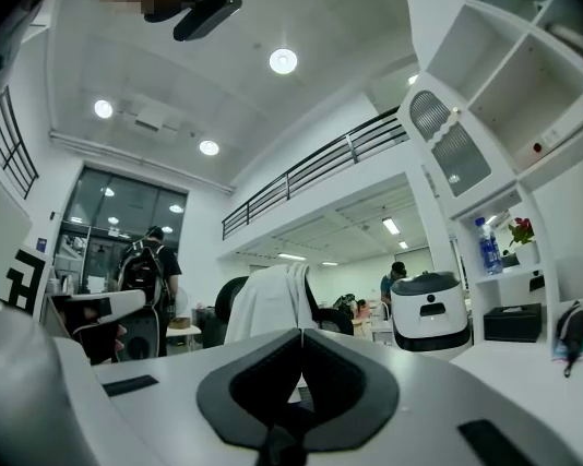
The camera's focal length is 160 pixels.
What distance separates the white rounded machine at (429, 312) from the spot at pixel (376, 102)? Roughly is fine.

Best guess: 430 centimeters.

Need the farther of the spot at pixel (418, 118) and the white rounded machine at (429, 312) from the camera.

the white rounded machine at (429, 312)

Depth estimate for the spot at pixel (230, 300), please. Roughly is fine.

Close to 53 centimeters.

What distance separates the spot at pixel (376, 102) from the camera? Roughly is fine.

It's about 299 centimeters away.

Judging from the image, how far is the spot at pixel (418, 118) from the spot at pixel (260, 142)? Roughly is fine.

~470 centimeters

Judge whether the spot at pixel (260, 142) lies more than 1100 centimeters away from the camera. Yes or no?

no

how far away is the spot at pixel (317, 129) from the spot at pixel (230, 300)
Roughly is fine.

Straight line: 414 centimeters.

